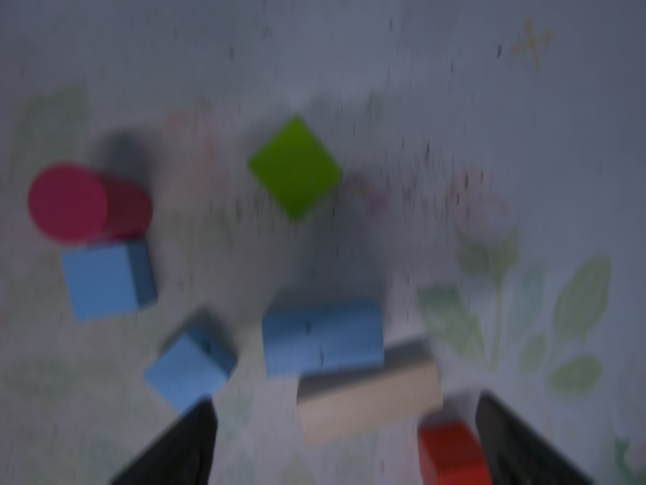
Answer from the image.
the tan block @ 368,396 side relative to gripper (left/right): right
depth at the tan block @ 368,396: 14.4 cm
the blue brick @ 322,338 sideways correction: 1.0 cm to the left
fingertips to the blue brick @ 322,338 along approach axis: 4.3 cm
